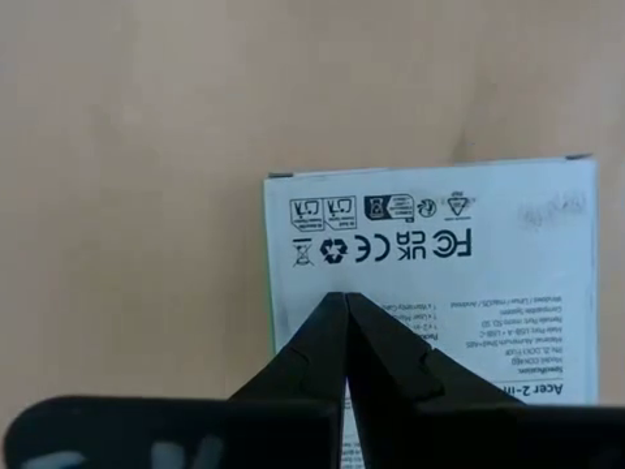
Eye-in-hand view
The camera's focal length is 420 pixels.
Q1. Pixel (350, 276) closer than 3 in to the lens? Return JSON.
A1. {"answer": false}

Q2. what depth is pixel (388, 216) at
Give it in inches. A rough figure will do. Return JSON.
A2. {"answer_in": 4}

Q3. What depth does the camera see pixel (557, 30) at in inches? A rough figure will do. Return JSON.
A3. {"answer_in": 4}

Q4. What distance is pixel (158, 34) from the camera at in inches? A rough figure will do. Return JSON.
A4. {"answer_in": 4}

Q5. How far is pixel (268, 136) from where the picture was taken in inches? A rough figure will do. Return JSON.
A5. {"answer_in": 4}

